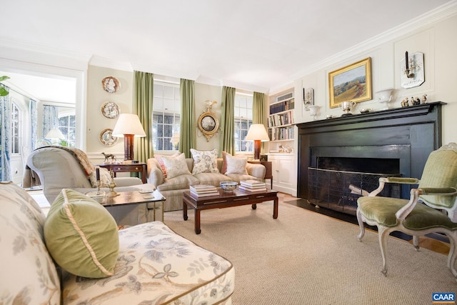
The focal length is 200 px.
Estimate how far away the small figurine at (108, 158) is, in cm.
337.3
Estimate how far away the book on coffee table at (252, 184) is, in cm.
269.7
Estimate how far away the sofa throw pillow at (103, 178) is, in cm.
200.4
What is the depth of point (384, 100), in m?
2.742
